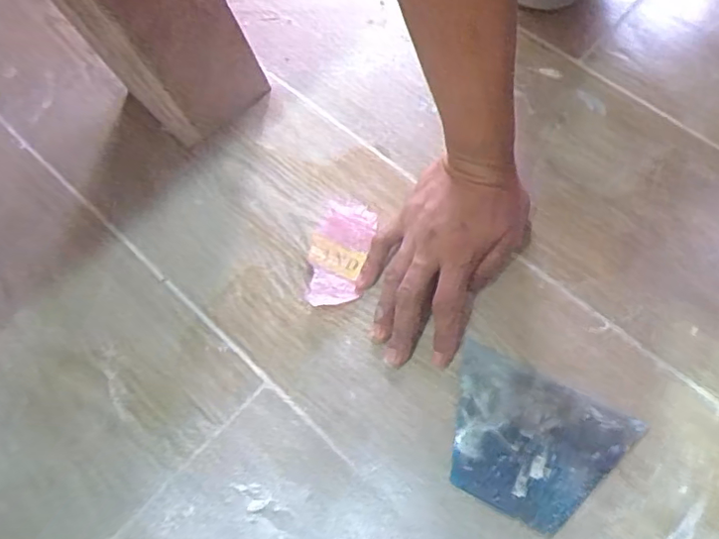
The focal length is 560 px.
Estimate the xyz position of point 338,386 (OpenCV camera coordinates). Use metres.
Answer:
(-0.012, 0.089, 0.441)

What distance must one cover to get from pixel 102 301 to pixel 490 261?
316 mm

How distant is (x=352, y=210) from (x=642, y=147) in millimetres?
268

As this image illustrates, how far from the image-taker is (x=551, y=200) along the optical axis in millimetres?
459

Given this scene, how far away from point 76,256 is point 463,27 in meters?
0.38

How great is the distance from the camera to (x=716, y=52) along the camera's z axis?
48.8cm

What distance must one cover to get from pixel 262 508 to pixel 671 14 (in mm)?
589

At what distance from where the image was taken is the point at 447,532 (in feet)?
1.26

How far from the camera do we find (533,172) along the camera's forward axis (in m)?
0.47

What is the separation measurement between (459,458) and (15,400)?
0.33 m

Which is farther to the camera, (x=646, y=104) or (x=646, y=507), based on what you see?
(x=646, y=104)

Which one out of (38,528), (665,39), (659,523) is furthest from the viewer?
(665,39)

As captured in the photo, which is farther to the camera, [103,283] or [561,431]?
[103,283]

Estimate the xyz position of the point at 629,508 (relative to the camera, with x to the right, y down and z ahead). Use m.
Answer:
(0.186, 0.166, 0.364)

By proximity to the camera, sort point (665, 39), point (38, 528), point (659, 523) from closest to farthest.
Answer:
1. point (659, 523)
2. point (38, 528)
3. point (665, 39)

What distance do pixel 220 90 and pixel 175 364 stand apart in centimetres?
23.8

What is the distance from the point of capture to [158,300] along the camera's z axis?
495 millimetres

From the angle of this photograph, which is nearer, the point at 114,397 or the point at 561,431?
the point at 561,431

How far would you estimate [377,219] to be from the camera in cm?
48.3

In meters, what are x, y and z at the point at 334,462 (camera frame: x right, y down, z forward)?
(-0.014, 0.138, 0.421)

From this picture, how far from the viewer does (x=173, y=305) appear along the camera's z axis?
492mm

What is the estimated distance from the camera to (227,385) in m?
0.46

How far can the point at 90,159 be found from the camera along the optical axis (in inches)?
22.71
